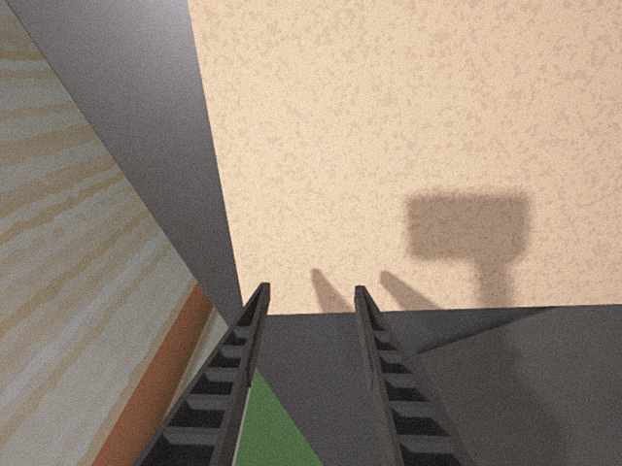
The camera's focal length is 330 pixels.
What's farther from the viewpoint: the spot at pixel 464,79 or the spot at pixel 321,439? the spot at pixel 321,439
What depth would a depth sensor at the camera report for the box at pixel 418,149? 156 millimeters
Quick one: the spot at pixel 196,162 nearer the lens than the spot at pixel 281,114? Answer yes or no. no
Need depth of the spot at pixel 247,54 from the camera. 140 millimeters
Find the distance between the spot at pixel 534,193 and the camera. 164 millimeters
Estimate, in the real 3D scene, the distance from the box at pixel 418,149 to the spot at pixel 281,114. 67 millimeters
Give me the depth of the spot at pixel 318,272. 187 millimeters
